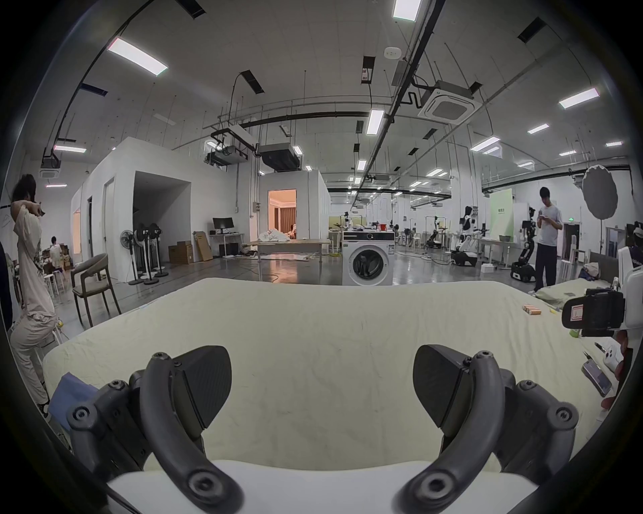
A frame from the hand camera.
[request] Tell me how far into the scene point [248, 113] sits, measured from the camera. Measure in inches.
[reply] ~193.7 inches
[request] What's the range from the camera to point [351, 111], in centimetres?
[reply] ~363.5 centimetres
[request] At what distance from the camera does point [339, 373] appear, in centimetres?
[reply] ~37.0 centimetres
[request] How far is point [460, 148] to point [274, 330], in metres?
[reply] ~8.257 metres
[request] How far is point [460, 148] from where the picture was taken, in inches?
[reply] ~200.5 inches
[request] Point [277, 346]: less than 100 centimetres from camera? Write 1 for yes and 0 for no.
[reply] 1
